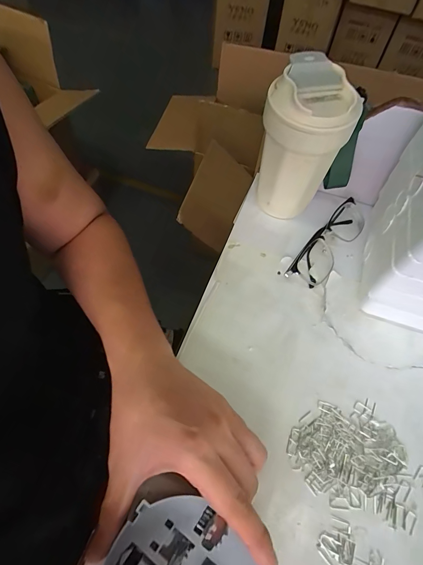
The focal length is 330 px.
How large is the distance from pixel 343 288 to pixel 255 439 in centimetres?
19.8

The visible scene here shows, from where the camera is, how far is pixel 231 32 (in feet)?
5.892

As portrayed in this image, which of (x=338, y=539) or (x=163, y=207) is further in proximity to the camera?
(x=163, y=207)

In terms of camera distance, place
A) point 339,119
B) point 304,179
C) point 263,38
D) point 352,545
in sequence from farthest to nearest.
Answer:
point 263,38 → point 304,179 → point 339,119 → point 352,545

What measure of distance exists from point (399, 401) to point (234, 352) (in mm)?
162

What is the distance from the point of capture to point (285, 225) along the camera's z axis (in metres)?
0.419

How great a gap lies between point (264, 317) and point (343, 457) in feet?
0.469

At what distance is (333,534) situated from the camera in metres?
0.257

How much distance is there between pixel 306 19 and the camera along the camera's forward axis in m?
1.725

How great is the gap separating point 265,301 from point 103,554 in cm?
24.8

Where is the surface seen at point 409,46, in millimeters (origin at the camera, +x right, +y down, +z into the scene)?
(1249, -1486, 2091)

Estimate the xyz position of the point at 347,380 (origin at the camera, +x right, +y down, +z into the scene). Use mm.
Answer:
(132, 95, 321)

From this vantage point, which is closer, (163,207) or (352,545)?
(352,545)

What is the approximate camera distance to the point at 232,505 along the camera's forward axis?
21.1 centimetres

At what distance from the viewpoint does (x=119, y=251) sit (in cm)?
35.7

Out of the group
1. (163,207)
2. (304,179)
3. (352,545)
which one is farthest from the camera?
(163,207)

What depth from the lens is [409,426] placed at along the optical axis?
0.989ft

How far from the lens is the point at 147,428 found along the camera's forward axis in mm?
230

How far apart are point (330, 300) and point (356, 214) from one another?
13.2 cm

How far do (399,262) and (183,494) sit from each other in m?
0.248

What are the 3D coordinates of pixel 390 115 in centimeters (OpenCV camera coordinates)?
(18.7, -17.5, 34.6)

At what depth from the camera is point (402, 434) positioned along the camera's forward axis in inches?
11.75

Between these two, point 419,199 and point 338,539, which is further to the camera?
point 419,199
